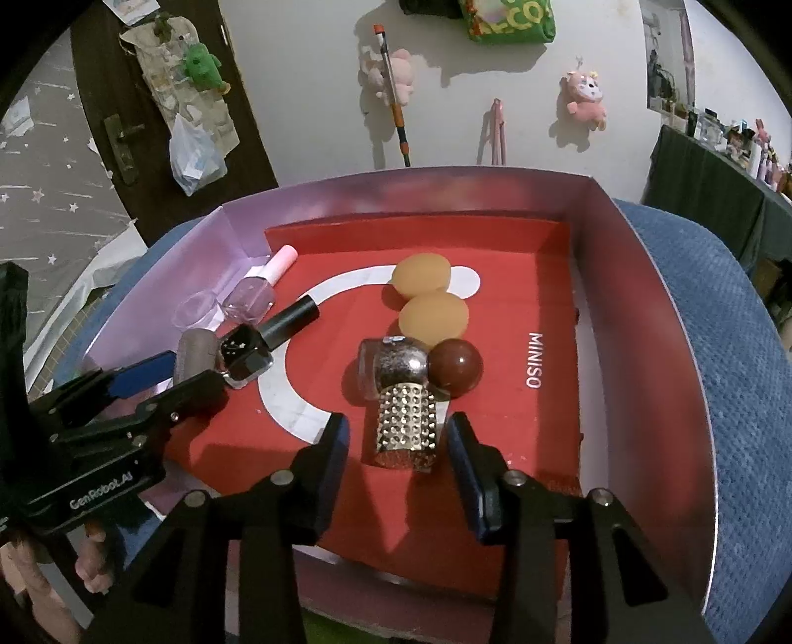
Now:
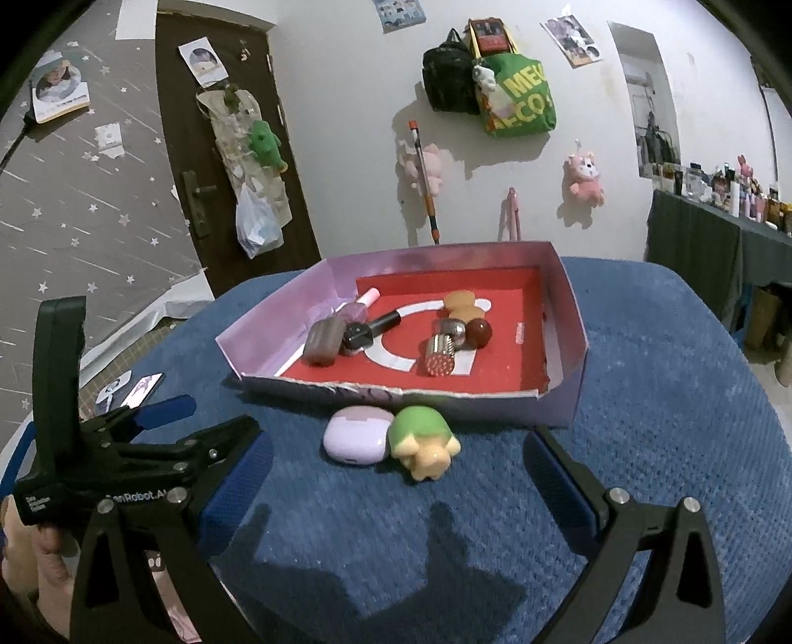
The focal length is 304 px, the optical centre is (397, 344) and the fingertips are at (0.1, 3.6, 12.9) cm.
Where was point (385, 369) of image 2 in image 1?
[281, 433]
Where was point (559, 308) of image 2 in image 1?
[610, 305]
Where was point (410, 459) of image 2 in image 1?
out of view
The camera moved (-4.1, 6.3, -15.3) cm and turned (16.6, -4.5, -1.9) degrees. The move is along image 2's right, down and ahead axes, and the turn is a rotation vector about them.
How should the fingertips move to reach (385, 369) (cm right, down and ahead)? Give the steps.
In image 1: (281, 433)
Lens distortion: small
Corrected for the turn = (281, 433) rotated by (-16.6, 4.5, 1.9) degrees = (289, 532)
Shift in y = 532 - 369 = 163 px
Pixels from centre = 532 - 344 = 188 px
Depth = (focal length * move down - pixels from centre * move ahead) / shift = (304 * 6.3 - 188 * (-15.3)) / 163 = (1915.2 - (-2876.4)) / 163 = 4791.6 / 163 = 29.4 cm
Right of the camera = (x - centre x) * depth / focal length = (385 - 397) * 29.4 / 304 = -1.2 cm
Down from the camera = (y - centre y) * depth / focal length = (369 - 344) * 29.4 / 304 = 2.4 cm
From the fingertips = (right, down, depth) - fingertips = (-1.2, 2.4, 29.4) - (0.1, 3.6, 12.9) = (-1.3, -1.2, 16.5) cm
Would the fingertips close on that exact spot? no
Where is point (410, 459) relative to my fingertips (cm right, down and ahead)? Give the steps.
In image 1: out of view, so can't triangulate
Depth by eye ≈ 17.7 cm
Right of the camera ≈ 0.8 cm
Down from the camera ≈ 7.1 cm
From the fingertips = (right, down, depth) - fingertips = (0.8, 7.1, 17.7) - (0.1, 3.6, 12.9) = (0.7, 3.5, 4.8) cm
Would the fingertips close on that exact spot? no
